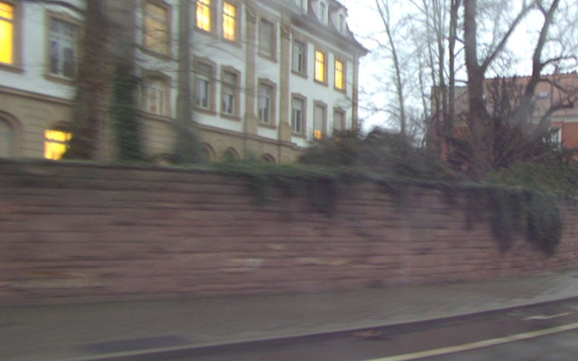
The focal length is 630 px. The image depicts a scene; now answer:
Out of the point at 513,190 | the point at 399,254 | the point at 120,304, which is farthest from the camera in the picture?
the point at 513,190

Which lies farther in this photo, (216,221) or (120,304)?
(216,221)

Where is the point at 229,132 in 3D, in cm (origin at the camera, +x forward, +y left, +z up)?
(3930, 340, 269)

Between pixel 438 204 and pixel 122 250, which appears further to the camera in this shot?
pixel 438 204

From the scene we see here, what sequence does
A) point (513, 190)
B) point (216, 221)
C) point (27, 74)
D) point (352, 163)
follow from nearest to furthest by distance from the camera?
point (216, 221)
point (352, 163)
point (513, 190)
point (27, 74)

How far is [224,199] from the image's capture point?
12.4m

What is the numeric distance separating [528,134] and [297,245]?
1509 centimetres

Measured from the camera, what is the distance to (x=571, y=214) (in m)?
20.0

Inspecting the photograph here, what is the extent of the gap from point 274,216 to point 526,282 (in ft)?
22.4

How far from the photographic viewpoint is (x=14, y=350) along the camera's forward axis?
7.73 meters

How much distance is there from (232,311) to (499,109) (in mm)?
21904

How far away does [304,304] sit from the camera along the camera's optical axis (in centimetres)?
1122

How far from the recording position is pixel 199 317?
9.92m

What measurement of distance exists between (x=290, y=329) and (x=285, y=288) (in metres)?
3.82

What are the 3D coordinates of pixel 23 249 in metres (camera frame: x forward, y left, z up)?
(11.37, 4.29, -1.12)

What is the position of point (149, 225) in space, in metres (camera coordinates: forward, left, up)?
(11.92, 2.43, -0.78)

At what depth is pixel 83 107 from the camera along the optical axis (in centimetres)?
1701

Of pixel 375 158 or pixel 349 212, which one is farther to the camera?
pixel 375 158

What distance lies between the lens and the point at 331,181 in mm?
13272

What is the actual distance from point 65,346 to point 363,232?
23.5ft

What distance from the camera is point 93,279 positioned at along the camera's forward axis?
457 inches

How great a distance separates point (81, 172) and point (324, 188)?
4525 mm

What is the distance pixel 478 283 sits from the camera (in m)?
15.0
